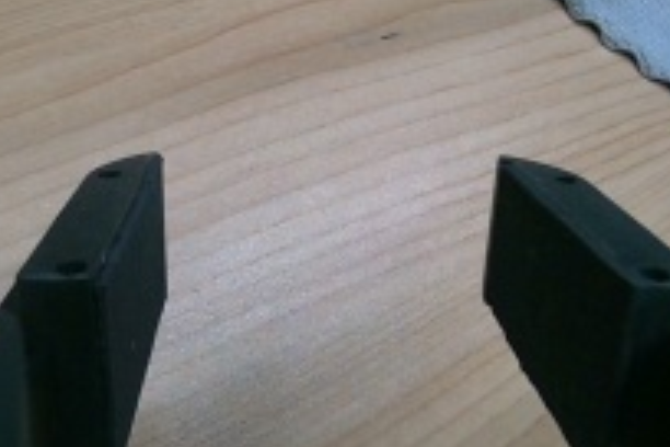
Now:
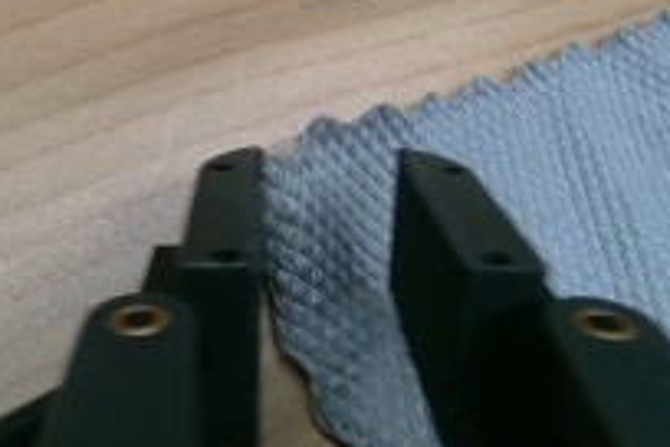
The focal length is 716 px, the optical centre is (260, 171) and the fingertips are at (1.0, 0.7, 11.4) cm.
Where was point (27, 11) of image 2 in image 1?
[145, 55]
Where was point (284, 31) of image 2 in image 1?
[332, 63]
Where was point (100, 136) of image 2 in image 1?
[206, 137]
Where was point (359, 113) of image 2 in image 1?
[399, 118]
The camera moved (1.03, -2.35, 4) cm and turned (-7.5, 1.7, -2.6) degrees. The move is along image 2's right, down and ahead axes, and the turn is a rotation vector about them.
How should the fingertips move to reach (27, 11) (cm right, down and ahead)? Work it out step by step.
In image 1: (145, 55)
Lens distortion: small
With the camera's turn undone = (145, 55) rotated by (7.5, -1.7, 2.6) degrees = (127, -51)
Disparity in x = 127 − 27 = 100 px
Pixels from centre = 127 − 260 = -133 px
Depth = (focal length × move right − pixels from centre × move ahead) ÷ disparity = (716 × 1.03 − (-133) × 4) ÷ 100 = (737.48 − (-532)) ÷ 100 = 1269.48 ÷ 100 = 12.7 cm
Right of the camera = (x − centre x) × depth ÷ focal length = (27 − 260) × 12.7 ÷ 716 = -4.1 cm
Down from the camera = (y − centre y) × depth ÷ focal length = (11 − 171) × 12.7 ÷ 716 = -2.8 cm
Offset = (right, down, depth) − fingertips = (-4.1, -2.8, 12.7) − (1.0, 0.7, 11.4) = (-5.1, -3.5, 1.3) cm
Would the fingertips close on that exact spot? no
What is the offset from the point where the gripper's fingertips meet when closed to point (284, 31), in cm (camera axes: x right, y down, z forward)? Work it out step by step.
In image 1: (332, 63)
Lens distortion: small
With the camera's turn undone = (332, 63) rotated by (7.5, -1.7, 2.6) degrees = (319, -32)
Disparity in y = -32 − 31 = -63 px
Pixels from centre = -32 − 171 = -203 px
Depth = (focal length × move down − pixels from centre × move ahead) ÷ disparity = (716 × (-2.35) − (-203) × 4) ÷ (-63) = (-1682.6 − (-812)) ÷ (-63) = -870.6 ÷ (-63) = 13.8 cm
Right of the camera = (x − centre x) × depth ÷ focal length = (284 − 260) × 13.8 ÷ 716 = 0.5 cm
Down from the camera = (y − centre y) × depth ÷ focal length = (31 − 171) × 13.8 ÷ 716 = -2.7 cm
Offset = (right, down, depth) − fingertips = (0.5, -2.7, 13.8) − (1.0, 0.7, 11.4) = (-0.5, -3.4, 2.4) cm
Would the fingertips close on that exact spot? no
